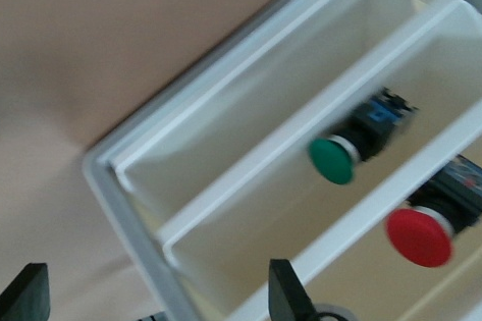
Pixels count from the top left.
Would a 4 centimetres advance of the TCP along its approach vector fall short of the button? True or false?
True
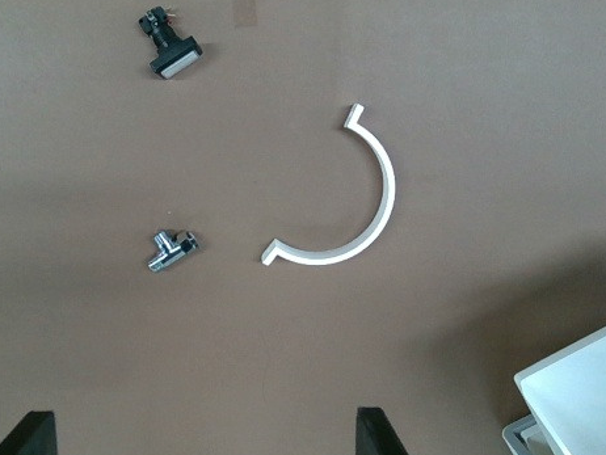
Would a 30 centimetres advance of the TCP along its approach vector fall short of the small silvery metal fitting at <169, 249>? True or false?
True
